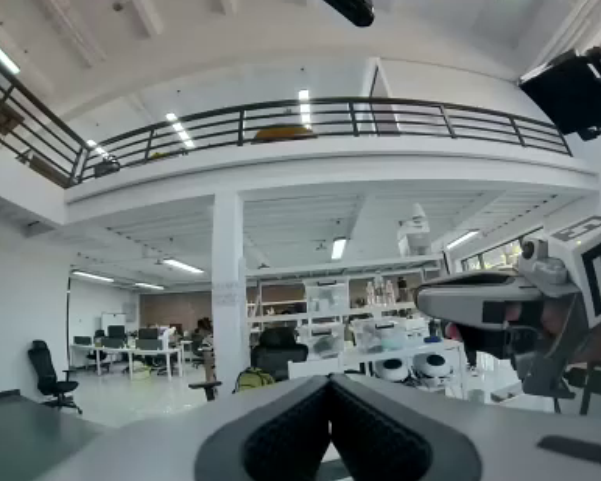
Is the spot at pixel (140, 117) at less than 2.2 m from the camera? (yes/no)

no

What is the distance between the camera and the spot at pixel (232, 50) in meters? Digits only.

2.88

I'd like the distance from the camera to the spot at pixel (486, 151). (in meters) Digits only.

2.02

